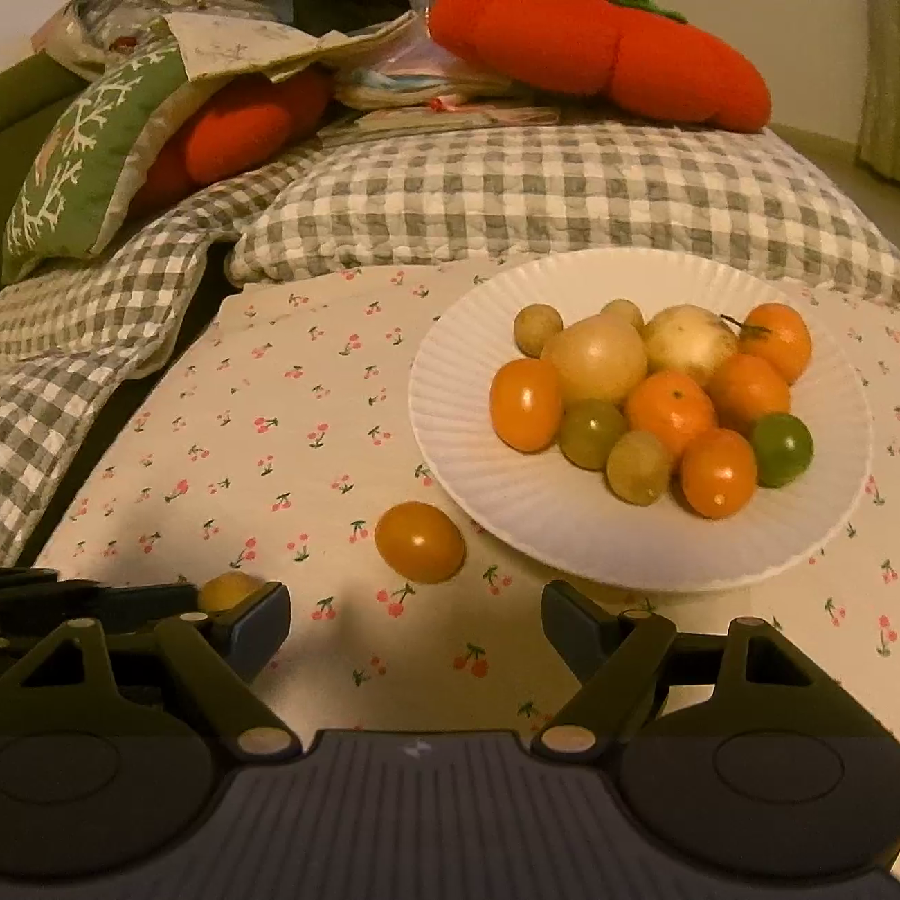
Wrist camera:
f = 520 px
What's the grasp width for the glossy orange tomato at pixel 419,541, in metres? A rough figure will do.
0.04 m
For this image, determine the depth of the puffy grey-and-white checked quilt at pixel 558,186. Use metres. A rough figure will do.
0.32 m
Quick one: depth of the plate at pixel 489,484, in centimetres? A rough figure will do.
19 cm
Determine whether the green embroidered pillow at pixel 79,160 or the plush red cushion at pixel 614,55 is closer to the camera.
the plush red cushion
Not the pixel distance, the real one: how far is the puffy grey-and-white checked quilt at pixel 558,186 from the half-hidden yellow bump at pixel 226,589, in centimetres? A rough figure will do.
33 cm
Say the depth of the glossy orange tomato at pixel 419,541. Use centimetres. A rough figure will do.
19 cm
